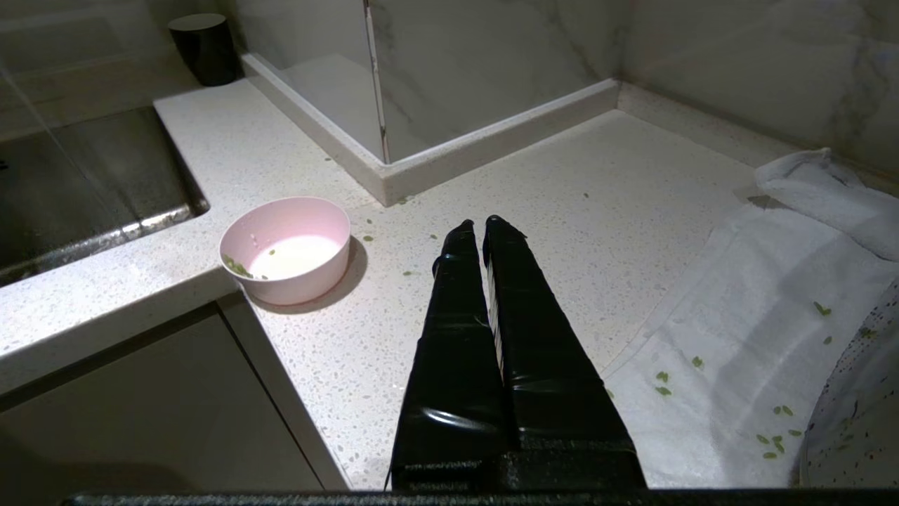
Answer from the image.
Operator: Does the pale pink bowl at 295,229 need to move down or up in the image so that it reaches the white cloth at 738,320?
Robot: down
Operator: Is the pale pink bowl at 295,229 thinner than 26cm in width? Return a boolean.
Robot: True
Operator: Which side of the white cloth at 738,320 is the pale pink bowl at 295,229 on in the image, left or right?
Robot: left
